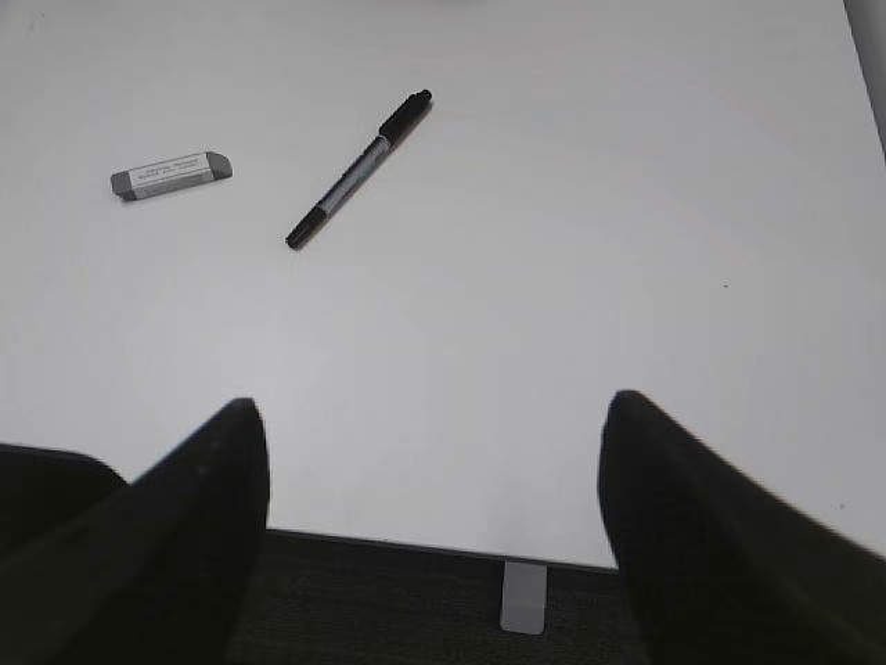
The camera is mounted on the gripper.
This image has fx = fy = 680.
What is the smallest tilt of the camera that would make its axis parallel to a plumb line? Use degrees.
~25 degrees

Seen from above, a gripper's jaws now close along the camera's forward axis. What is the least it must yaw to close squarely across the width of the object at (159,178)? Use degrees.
~21 degrees

